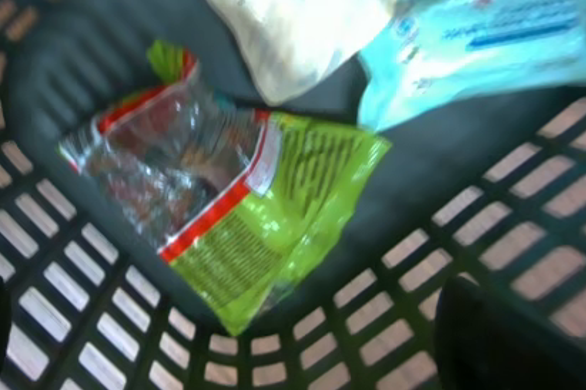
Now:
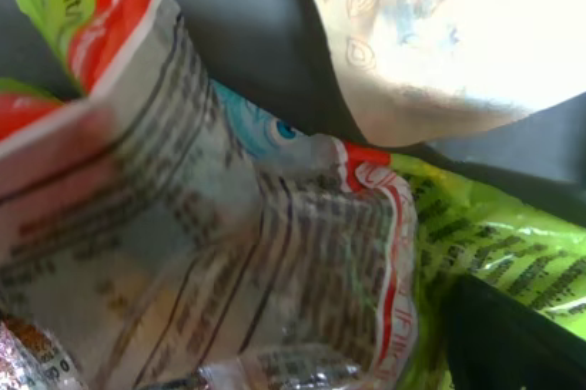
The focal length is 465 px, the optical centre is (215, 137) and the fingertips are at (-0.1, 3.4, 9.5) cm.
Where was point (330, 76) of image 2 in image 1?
[253, 81]
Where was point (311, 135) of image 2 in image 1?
[245, 108]
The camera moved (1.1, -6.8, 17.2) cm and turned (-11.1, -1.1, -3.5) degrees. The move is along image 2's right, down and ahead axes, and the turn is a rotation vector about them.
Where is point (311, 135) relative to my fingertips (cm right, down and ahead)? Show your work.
Match in image 1: (245, 108)
Lens distortion: small
With the camera's turn undone = (245, 108) rotated by (11.1, 1.1, 3.5) degrees = (260, 17)
Parallax in y = 17 - 135 = -118 px
Pixels from centre = 17 - 137 = -120 px
Depth = (focal length × move down - pixels from centre × move ahead) / parallax = (465 × (-6.8) - (-120) × 17.2) / (-118) = (-3162 - (-2064)) / (-118) = -1098 / (-118) = 9.3 cm
Right of the camera = (x - centre x) × depth / focal length = (311 - 215) × 9.3 / 465 = 1.9 cm
Down from the camera = (y - centre y) × depth / focal length = (135 - 137) × 9.3 / 465 = 0.0 cm
From the fingertips = (right, down, depth) - fingertips = (1.9, 0.0, 9.3) - (-0.1, 3.4, 9.5) = (2.0, -3.4, -0.2) cm
Between the fingers? no
